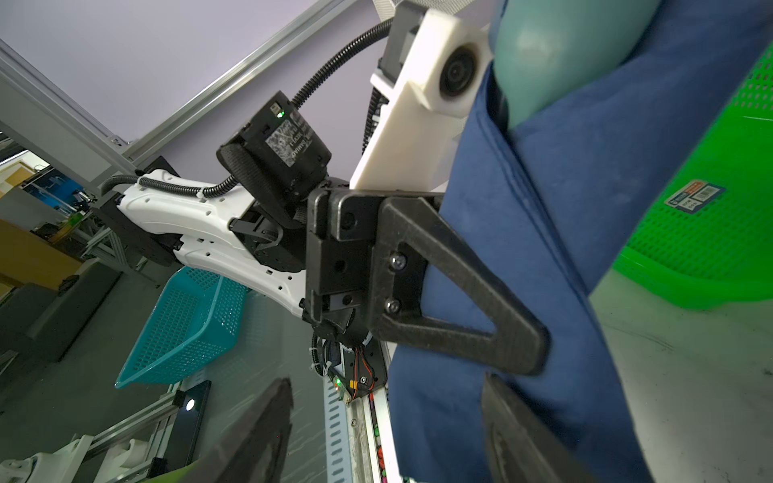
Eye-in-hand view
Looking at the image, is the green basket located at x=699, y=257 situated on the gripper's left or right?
Right
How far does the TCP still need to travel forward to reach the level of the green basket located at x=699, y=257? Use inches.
About 8.4 inches
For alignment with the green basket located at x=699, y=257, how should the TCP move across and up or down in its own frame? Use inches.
15.2 inches right, 3.3 inches down
